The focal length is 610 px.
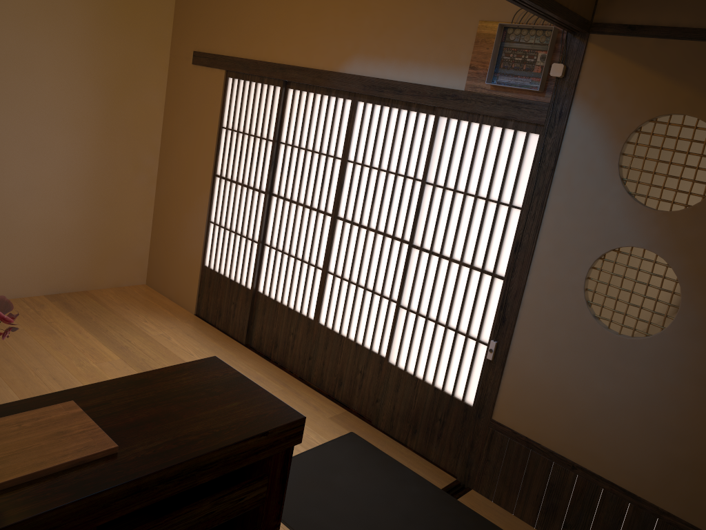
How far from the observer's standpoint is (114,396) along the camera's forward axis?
1837 millimetres

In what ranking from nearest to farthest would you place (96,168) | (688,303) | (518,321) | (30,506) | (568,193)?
(30,506)
(688,303)
(568,193)
(518,321)
(96,168)

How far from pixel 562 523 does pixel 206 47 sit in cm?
407

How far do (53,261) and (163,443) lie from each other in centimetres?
381

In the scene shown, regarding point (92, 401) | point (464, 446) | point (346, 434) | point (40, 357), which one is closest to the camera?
point (92, 401)

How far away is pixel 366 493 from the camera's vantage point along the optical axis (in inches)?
125

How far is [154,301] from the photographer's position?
5.25 m

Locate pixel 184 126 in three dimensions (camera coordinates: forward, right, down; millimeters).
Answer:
(5071, -1399, -1000)

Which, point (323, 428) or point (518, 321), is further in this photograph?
point (323, 428)

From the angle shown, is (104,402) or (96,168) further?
(96,168)

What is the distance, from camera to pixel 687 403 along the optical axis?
8.71 feet

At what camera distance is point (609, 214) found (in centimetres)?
283

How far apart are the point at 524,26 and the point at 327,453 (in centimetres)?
252

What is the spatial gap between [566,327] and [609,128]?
968mm

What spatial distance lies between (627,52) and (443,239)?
131cm

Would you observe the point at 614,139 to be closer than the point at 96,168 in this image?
Yes

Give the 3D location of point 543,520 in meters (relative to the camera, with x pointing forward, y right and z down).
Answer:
(3.12, 0.97, 1.40)

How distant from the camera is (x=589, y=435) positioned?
2.95 meters

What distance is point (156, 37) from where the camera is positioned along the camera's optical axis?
16.5ft

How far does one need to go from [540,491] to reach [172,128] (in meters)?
3.95

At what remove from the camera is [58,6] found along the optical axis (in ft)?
14.5

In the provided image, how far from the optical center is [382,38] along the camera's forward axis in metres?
3.65

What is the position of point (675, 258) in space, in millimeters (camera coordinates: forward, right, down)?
(2653, 1399, 48)
